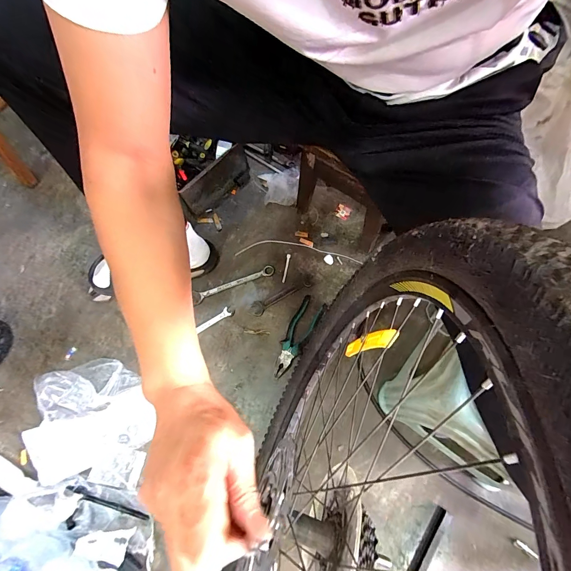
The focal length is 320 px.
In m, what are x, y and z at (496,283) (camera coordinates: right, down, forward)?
(0.112, -0.001, 0.167)

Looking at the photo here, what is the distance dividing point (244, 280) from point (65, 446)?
48.5 cm

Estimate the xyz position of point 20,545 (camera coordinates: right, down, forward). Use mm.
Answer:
(-454, 447, 542)

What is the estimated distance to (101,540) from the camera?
581 mm

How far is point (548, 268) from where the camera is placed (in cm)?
14.7

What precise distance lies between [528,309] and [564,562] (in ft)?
0.296

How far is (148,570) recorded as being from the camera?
585 mm

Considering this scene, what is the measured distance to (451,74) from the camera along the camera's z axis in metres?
0.321

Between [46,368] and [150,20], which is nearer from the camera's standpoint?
[150,20]

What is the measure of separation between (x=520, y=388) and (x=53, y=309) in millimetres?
899

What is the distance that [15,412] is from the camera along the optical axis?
0.677 metres

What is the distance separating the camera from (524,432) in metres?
0.139

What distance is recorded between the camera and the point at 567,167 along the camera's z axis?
0.718 metres

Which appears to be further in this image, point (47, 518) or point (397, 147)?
point (47, 518)

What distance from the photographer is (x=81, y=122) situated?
0.920 ft

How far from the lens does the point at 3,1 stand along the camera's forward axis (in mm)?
339

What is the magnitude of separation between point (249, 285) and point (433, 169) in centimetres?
46.3

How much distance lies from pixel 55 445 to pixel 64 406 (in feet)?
0.292

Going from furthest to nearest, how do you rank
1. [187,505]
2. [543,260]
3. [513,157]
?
1. [513,157]
2. [187,505]
3. [543,260]

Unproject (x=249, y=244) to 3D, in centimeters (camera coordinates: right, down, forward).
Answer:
(-9.0, -10.3, 79.4)

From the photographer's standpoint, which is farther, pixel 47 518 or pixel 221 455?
pixel 47 518

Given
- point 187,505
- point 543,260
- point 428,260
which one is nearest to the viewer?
point 543,260

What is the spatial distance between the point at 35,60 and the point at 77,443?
25.35 inches
